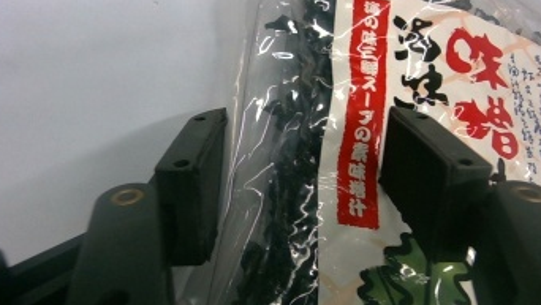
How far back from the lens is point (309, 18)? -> I'd estimate 10.8 centimetres.
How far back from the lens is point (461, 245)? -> I'd estimate 7.4 centimetres.
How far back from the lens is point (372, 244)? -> I'd estimate 9.2 centimetres.
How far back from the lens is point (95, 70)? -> I'd estimate 10.2 centimetres.
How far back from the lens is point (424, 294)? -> I'd estimate 9.1 centimetres.
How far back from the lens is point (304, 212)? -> I'd estimate 9.2 centimetres.
